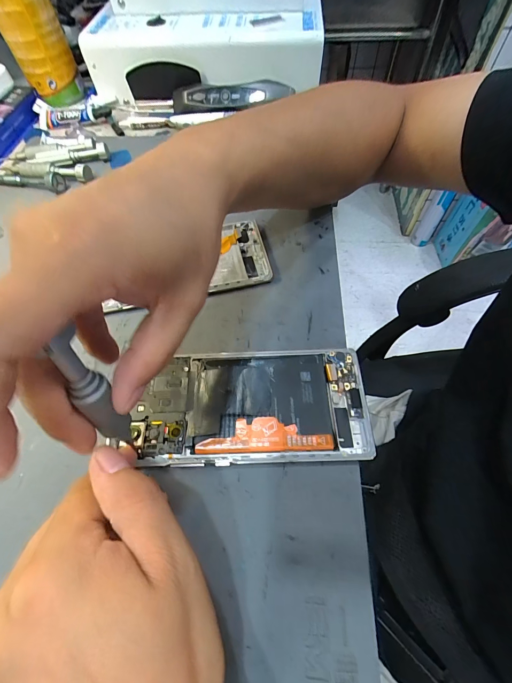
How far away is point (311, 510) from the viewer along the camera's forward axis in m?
0.171

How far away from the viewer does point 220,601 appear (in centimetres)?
15.4

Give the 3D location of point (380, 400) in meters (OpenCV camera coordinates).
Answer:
(0.200, 0.095, 0.505)

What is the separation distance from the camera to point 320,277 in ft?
0.841

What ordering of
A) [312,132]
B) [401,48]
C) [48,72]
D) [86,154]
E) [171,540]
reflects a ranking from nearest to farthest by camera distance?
[171,540]
[312,132]
[86,154]
[48,72]
[401,48]

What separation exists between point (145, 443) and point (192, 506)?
1.79 inches

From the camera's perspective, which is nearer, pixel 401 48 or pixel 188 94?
pixel 188 94

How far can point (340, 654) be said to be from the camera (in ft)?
0.468

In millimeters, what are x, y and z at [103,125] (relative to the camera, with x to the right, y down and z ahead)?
(-194, -274, 398)

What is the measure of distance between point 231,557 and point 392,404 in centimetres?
38.6

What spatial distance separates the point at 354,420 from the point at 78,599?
0.154 m

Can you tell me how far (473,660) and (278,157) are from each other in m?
0.407

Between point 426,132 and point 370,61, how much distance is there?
1.750 m

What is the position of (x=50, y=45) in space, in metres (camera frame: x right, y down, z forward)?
(-0.253, -0.364, 0.386)

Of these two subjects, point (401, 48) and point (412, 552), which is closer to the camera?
point (412, 552)

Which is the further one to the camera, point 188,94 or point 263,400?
point 188,94

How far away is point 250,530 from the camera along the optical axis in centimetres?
16.7

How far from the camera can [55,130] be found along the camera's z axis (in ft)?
1.298

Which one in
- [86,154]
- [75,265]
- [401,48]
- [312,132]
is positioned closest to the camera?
[75,265]

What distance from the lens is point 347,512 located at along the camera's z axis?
170 millimetres

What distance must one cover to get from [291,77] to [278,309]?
35.5 cm

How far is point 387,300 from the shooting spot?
1251mm

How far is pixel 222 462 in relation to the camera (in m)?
0.181
